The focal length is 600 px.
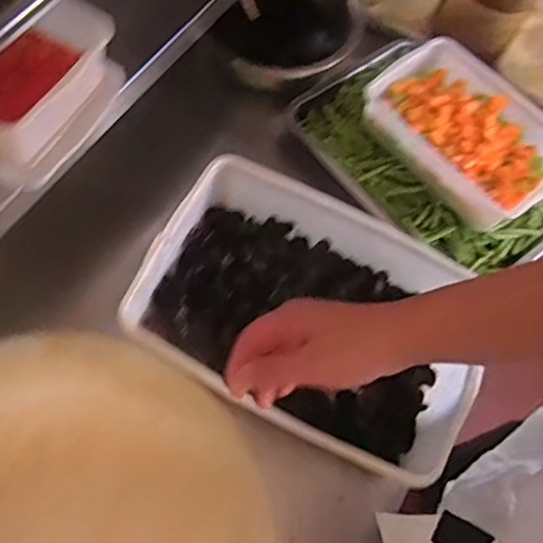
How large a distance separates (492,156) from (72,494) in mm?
662

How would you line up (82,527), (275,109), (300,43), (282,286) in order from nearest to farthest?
(82,527)
(282,286)
(275,109)
(300,43)

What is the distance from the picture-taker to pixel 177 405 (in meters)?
0.646

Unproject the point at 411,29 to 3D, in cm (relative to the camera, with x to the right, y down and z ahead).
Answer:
(24.3, -42.6, 106.1)

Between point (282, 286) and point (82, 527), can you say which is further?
point (282, 286)

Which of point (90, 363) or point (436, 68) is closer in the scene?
point (90, 363)

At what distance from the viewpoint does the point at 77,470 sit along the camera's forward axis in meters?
0.629

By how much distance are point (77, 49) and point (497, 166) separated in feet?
1.825

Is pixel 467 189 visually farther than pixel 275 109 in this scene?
No

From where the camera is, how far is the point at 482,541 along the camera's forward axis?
0.524 metres

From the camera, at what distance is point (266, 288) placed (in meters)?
0.751

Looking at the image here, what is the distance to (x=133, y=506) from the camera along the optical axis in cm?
63.1

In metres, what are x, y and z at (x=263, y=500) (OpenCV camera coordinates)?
(-0.011, 0.236, 0.639)

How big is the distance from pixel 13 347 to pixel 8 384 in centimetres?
4.0

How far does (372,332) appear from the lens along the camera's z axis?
18.88 inches

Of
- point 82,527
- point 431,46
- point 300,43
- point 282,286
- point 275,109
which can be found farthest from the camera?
point 300,43

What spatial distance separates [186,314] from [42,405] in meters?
0.198

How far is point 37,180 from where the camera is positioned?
59.8cm

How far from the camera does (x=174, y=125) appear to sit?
0.969 metres

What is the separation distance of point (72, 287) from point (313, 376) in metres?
0.549

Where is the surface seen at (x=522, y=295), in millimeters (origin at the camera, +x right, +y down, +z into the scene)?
(185, 17, 473)

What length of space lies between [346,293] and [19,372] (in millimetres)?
395

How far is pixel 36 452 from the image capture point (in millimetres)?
626
